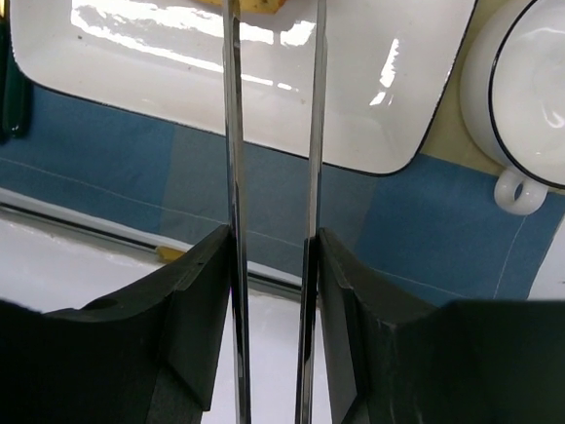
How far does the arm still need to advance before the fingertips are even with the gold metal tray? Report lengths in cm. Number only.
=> not found
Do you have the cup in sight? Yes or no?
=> yes
